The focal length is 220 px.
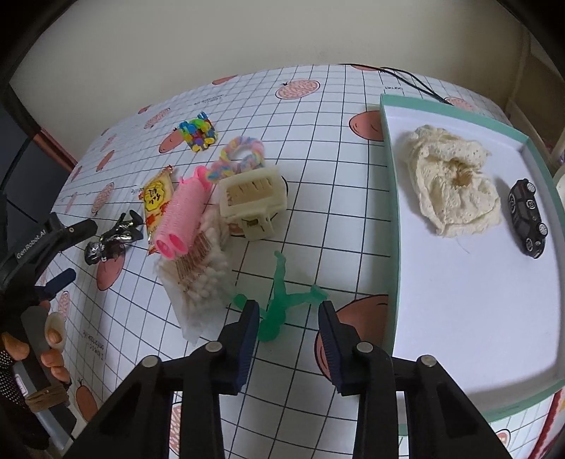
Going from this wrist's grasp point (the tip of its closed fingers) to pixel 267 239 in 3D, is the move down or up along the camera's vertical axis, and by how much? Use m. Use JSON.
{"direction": "up", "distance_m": 0.044}

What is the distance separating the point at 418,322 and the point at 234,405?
0.140 meters

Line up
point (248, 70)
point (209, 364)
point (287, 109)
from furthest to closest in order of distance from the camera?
point (248, 70) > point (287, 109) > point (209, 364)

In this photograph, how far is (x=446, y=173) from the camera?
0.134m

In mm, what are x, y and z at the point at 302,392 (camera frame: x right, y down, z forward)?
(10, 95, 120)

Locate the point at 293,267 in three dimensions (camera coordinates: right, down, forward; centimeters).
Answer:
(0.5, 1.3, 15.6)

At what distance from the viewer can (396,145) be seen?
0.576 feet

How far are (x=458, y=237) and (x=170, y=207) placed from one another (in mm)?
223

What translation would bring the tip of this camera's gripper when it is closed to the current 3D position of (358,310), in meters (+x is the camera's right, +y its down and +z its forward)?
(0.046, 0.004, 0.005)

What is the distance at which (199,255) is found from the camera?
13.5 cm

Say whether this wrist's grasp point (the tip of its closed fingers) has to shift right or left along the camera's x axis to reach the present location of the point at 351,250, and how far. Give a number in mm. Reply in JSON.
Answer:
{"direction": "right", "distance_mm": 46}

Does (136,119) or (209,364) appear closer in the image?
(209,364)

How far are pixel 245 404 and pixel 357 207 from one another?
171 millimetres

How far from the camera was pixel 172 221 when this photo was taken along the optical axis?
12.9 cm

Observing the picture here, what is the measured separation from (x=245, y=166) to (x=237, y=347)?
5.60 inches

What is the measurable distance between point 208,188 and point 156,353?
0.525 feet

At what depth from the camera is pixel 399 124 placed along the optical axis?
0.186 m

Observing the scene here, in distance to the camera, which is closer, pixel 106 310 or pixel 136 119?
pixel 106 310

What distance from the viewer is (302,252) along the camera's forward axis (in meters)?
0.159

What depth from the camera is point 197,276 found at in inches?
5.02

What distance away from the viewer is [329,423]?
4.21 inches

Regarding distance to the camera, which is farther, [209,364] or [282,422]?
[282,422]

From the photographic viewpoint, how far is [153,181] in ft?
0.659

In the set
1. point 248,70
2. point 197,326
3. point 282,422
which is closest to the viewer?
point 282,422

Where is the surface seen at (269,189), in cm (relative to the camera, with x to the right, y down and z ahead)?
(-1.2, -4.4, 15.6)

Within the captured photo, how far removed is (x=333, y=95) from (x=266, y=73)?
0.581 ft

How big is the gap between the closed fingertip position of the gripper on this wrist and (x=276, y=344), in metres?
0.030
